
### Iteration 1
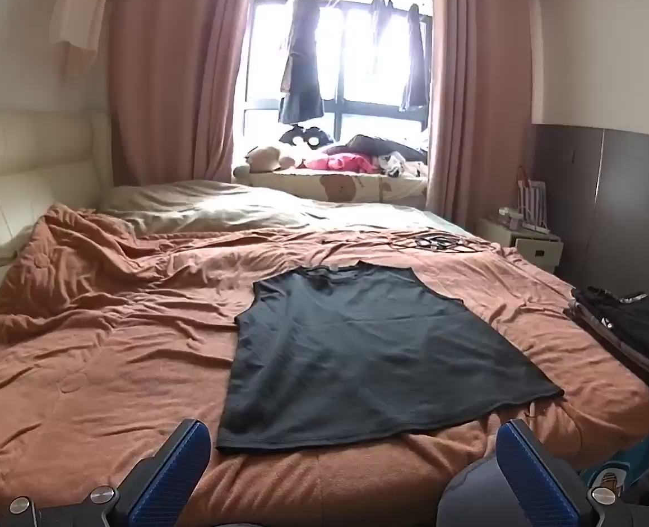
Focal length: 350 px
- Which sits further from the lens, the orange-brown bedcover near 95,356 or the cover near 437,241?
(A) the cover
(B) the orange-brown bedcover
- (A) the cover
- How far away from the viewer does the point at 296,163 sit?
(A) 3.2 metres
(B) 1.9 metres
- (B) 1.9 metres
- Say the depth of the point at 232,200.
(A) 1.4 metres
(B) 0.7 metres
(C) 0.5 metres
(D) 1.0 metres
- (A) 1.4 metres

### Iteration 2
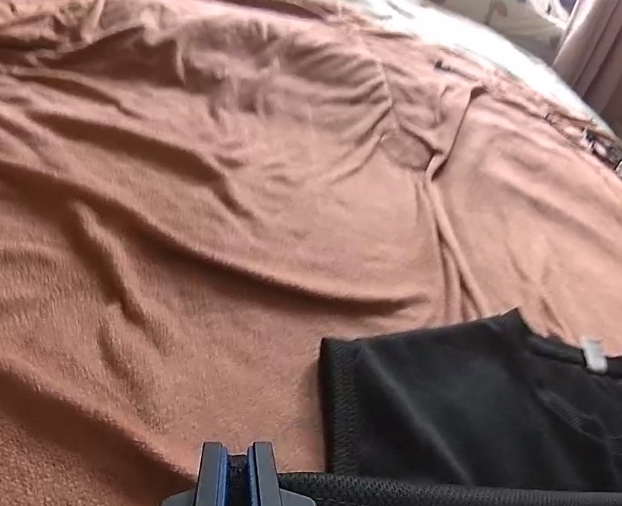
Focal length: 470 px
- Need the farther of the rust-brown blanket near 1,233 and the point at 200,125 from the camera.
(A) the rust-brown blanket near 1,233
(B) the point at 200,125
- (B) the point at 200,125
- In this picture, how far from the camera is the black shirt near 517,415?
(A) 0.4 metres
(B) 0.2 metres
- (B) 0.2 metres
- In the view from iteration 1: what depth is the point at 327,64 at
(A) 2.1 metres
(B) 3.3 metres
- (A) 2.1 metres
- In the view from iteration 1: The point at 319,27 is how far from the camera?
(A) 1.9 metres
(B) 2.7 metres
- (A) 1.9 metres
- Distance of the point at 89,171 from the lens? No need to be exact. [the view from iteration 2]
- 0.3 metres.
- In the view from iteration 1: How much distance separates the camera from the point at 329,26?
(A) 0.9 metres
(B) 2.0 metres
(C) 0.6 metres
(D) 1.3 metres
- (B) 2.0 metres
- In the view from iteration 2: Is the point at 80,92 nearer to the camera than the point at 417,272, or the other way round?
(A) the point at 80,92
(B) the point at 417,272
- (B) the point at 417,272
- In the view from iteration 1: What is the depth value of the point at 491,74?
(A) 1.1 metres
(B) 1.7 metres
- (B) 1.7 metres
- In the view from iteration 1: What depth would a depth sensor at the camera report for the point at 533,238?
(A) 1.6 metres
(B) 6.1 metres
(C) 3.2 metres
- (A) 1.6 metres
